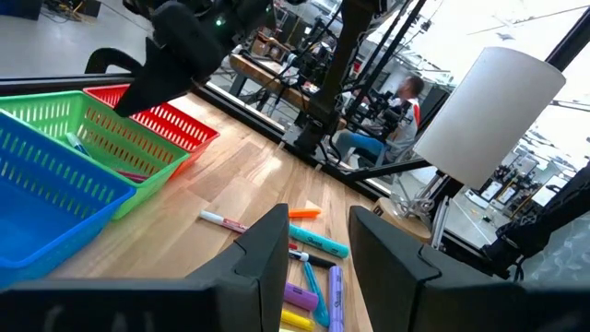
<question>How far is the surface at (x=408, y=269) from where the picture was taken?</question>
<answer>2.5 in</answer>
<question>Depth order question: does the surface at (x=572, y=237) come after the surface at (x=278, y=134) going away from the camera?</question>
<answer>yes</answer>
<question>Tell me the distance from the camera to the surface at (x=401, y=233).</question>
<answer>3.2 in</answer>
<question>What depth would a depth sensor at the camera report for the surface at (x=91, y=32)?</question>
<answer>135.2 in</answer>
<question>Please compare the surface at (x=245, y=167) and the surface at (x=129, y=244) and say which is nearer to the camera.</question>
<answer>the surface at (x=129, y=244)</answer>
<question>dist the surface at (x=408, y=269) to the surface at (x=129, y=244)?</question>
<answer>11.5 in</answer>
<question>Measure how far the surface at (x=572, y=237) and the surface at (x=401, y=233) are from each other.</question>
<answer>110.1 in</answer>
